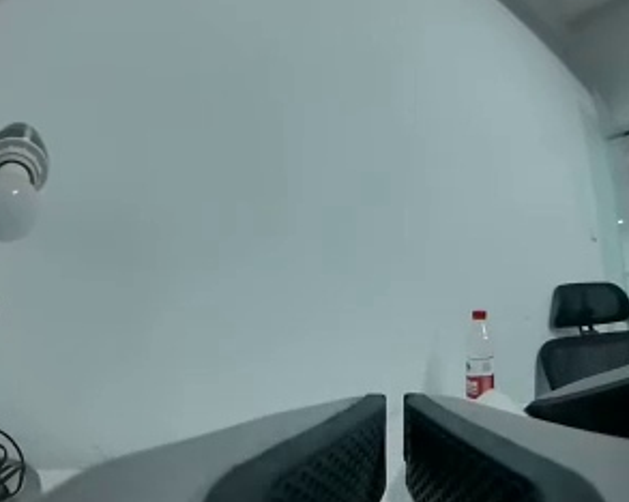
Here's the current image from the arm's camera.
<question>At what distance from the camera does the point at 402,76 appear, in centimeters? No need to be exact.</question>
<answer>77</answer>
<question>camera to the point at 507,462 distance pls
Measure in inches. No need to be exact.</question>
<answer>2</answer>
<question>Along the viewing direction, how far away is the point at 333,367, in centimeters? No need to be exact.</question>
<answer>61</answer>
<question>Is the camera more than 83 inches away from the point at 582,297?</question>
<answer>No</answer>
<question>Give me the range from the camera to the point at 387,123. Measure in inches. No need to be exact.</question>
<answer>29</answer>
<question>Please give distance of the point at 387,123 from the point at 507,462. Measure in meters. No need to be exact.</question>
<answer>0.77</answer>
